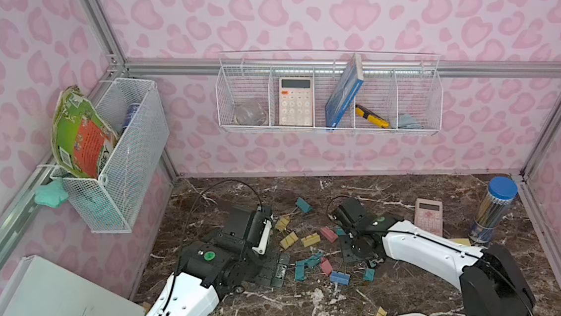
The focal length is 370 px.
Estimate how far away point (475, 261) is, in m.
0.559
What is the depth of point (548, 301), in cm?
94.2
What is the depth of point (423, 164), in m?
1.251
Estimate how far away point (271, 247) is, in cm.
105.5
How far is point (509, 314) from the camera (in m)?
0.544
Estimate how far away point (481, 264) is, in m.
0.568
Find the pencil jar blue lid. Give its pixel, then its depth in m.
(502, 190), 0.927 m
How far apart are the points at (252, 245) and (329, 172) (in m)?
0.698
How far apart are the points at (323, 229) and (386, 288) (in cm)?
24.4
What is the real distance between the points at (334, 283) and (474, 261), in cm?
48.7
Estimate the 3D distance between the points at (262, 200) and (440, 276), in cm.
69.4
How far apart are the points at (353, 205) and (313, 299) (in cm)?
31.1
